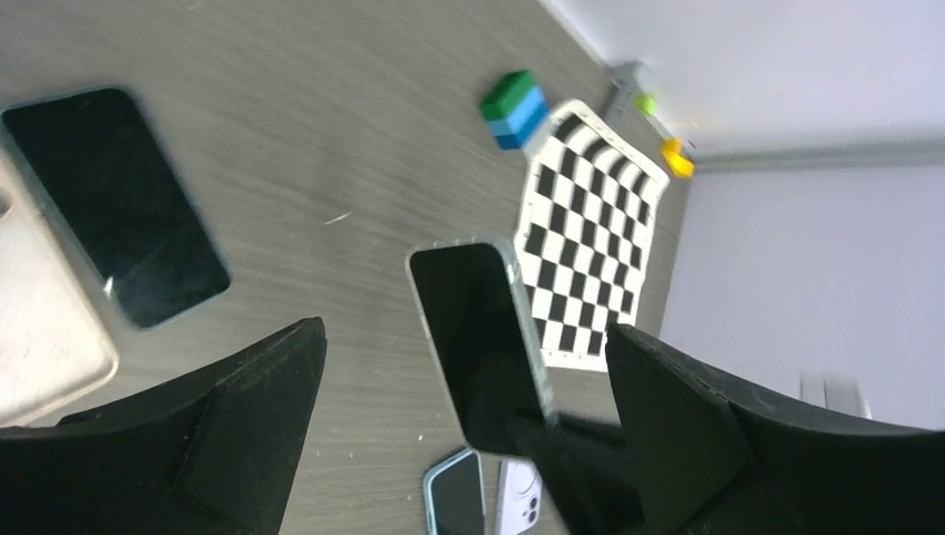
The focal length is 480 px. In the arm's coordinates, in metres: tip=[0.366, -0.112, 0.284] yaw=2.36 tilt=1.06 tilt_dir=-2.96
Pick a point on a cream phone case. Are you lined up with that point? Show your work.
Cream phone case: pixel (57, 350)
Spot straight below the gripper: (201, 276)
Offset right in the picture ≈ -0.078 m
Offset up in the picture ≈ -0.041 m
Picture right, in the arm's axes = (cos(yaw), sin(yaw)) = (cos(2.36), sin(2.36)) = (-0.710, 0.704)
Picture up, in the arm's axes = (-sin(yaw), cos(yaw)) = (-0.704, -0.710)
Move = offset right · picture right + offset up · picture up = -0.078 · (-0.710, 0.704) + (-0.041) · (-0.704, -0.710) = (0.084, -0.026) m
Target = tip + move = (0.366, -0.112) + (0.084, -0.026) = (0.450, -0.138) m
Length of the move = √(0.084² + (-0.026)²) = 0.088 m
Lined up (within 0.02 m)? 0.088 ≥ 0.02, so no
